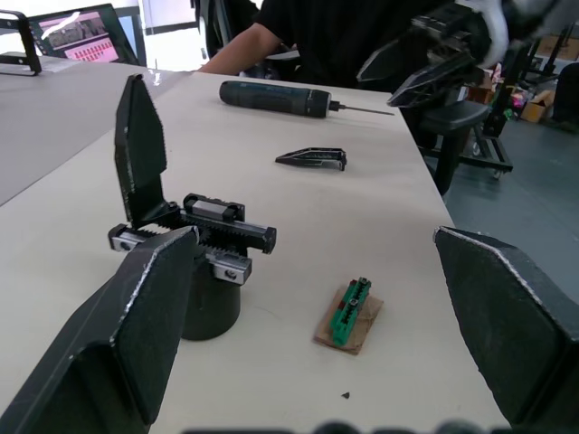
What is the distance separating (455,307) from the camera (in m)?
0.091

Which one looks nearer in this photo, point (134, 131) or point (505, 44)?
point (134, 131)

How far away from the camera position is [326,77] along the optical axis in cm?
83.4

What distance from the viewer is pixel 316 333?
0.224 m

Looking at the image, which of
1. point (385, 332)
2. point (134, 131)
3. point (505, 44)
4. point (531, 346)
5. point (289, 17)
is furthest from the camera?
point (289, 17)

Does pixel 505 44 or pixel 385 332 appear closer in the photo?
pixel 385 332

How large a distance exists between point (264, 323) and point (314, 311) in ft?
0.112

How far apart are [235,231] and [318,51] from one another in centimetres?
75.0

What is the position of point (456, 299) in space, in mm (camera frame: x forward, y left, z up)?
(90, -42, -22)

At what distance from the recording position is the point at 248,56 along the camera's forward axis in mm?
864

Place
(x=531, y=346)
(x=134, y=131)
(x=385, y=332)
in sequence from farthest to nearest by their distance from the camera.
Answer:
(x=385, y=332) → (x=134, y=131) → (x=531, y=346)

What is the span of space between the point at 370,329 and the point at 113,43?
1.067m

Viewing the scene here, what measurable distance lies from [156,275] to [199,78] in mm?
750

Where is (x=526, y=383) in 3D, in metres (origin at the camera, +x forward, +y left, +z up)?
(0.066, -0.044, -0.032)

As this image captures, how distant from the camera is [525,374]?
0.066 meters

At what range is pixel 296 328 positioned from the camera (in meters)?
0.226

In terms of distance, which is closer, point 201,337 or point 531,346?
point 531,346

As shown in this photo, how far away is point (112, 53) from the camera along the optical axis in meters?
0.966

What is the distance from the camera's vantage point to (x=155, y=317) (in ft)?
0.236

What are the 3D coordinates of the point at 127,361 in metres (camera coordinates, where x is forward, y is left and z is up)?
(0.061, 0.028, -0.025)

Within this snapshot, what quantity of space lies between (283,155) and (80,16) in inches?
32.22

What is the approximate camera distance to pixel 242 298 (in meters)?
0.242
